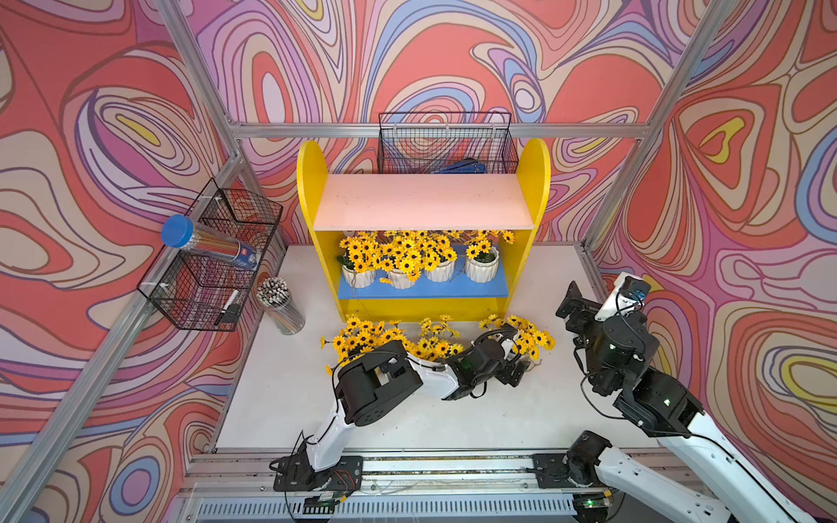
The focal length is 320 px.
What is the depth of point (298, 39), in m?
0.767
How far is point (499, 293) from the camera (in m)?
0.913
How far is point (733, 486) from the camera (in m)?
0.409
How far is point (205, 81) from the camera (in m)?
0.790
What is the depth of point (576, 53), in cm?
80.0
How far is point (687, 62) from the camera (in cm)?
77.7
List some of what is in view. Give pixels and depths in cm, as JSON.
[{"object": "blue object in rear basket", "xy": [469, 166], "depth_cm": 90.4}, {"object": "blue capped pencil tube", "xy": [179, 231], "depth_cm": 63.4}]
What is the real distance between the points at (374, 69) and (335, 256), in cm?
49.3
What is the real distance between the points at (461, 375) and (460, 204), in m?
0.392
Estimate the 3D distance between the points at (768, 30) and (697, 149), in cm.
22.8
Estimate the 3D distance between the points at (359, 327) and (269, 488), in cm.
41.2
